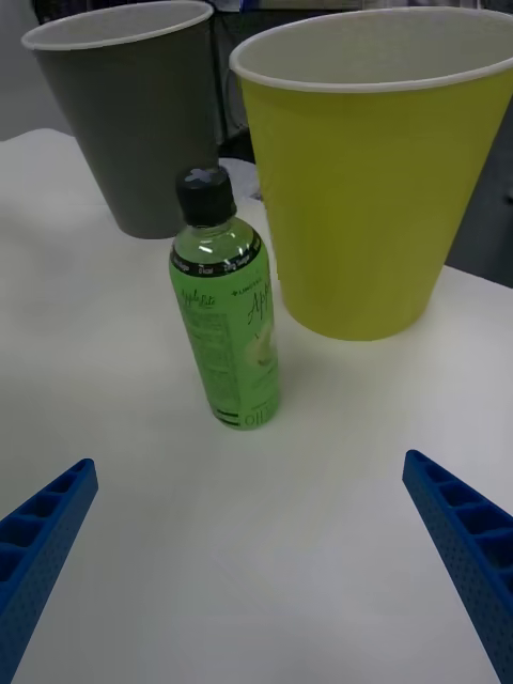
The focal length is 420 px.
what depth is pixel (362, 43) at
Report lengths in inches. It's 14.3 in away.
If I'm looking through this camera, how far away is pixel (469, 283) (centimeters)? Pixel (469, 283) sits about 44.5 cm away.
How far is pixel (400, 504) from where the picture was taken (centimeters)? Approximately 29.5 cm.
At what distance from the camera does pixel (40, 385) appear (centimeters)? About 40.8 cm from the camera.
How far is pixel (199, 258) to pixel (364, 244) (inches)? That's roughly 5.6 in.
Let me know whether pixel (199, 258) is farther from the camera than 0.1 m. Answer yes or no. yes
